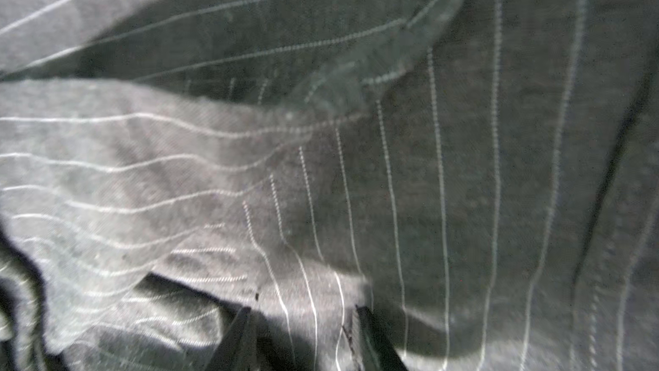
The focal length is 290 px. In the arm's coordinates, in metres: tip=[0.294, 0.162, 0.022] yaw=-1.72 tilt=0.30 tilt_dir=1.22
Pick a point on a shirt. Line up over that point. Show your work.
Shirt: pixel (456, 129)
Where the gripper would land: (303, 305)
Error right in the picture ≈ 0.037 m
Error up in the picture ≈ 0.062 m
Picture right, in the arm's axes = (cos(yaw), sin(yaw)) = (cos(-1.72), sin(-1.72)) = (-0.149, -0.989)
Picture up, in the arm's axes = (-sin(yaw), cos(yaw)) = (0.989, -0.149)
Move = error right × picture right + error up × picture up = 0.037 × (-0.149, -0.989) + 0.062 × (0.989, -0.149) = (0.056, -0.046) m
Goal = tip + move = (0.294, 0.162) + (0.056, -0.046) = (0.350, 0.116) m
Length of the move = √(0.056² + (-0.046)²) = 0.072 m
Lined up already (within 0.02 m)? 0.072 ≥ 0.02, so no
